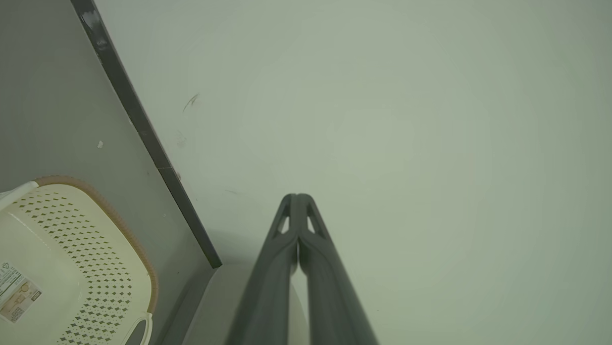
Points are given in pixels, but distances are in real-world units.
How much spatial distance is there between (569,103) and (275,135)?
63.4 cm

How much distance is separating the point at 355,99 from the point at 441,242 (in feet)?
1.643

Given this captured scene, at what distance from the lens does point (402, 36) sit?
0.475m

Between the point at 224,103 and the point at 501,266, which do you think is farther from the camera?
the point at 501,266

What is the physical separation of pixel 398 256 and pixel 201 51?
2.587ft

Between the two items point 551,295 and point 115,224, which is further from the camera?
point 551,295

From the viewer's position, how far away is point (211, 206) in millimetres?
794

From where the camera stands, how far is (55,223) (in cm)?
39.7

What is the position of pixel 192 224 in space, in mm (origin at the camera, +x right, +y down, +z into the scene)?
(-400, 183, 848)

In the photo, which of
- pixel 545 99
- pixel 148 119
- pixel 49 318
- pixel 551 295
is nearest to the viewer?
pixel 49 318

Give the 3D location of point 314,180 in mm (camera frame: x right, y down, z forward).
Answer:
(24, 24, 687)

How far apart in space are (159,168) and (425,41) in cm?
75.1

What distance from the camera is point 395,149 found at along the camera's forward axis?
1.960 ft

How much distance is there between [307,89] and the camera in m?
0.556

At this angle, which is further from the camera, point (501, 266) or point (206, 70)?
point (501, 266)

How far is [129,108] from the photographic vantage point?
62.7 centimetres

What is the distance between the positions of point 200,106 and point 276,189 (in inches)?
11.73

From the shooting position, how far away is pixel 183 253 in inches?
31.71

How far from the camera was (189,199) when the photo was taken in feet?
2.585

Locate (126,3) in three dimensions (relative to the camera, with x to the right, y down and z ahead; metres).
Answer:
(-0.378, -0.357, 0.503)

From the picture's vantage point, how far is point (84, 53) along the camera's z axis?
20.71 inches

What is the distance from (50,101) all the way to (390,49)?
2.194 ft

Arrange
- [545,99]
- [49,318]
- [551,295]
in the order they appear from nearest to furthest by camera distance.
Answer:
[49,318] < [545,99] < [551,295]
